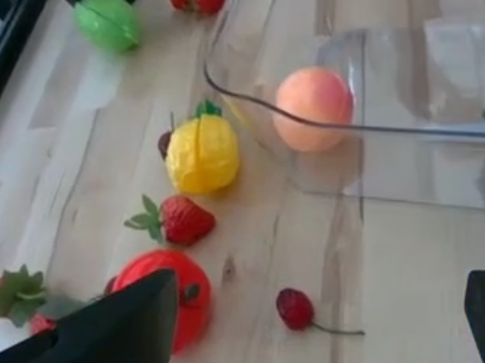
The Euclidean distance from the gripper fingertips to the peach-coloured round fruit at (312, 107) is 0.194 m.
